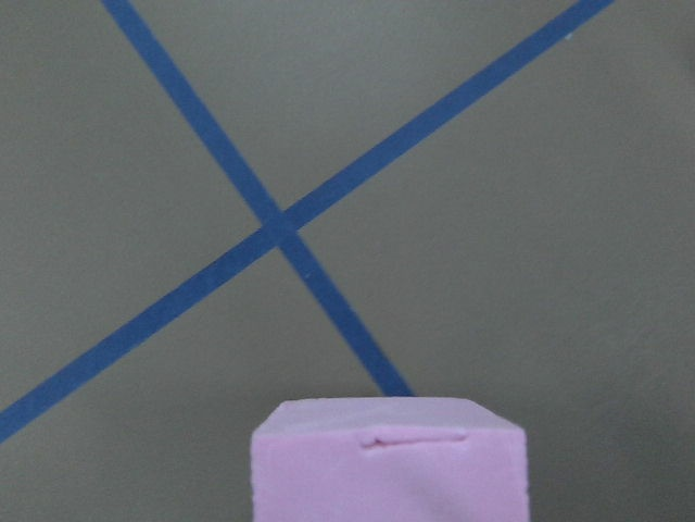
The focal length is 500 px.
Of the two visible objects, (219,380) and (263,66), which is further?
(263,66)

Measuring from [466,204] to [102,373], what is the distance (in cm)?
17.9

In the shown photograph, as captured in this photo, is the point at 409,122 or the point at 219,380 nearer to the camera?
the point at 219,380

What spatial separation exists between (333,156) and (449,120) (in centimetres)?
5.9

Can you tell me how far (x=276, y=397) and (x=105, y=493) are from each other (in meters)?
0.080

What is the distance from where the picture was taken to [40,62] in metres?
0.237

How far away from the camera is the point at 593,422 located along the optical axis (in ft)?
0.744

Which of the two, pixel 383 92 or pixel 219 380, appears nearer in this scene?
pixel 219 380

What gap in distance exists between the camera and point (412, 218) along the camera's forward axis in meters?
0.235

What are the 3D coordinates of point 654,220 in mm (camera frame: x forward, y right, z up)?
(242, 148, 21)

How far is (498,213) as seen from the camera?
0.237 m

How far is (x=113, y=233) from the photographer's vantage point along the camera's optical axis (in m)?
0.226

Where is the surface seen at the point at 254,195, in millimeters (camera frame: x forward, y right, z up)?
(232, -43, 31)

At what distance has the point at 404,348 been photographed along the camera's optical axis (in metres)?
0.227

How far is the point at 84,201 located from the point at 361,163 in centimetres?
12.7

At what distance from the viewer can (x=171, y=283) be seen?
22.4 centimetres

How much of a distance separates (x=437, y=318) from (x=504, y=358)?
0.035m

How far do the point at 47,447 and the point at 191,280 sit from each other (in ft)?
0.298

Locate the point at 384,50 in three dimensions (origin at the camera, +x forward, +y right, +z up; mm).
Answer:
(249, 18, 105)

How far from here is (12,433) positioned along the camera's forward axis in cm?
21.0

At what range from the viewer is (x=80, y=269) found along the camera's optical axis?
0.223 metres
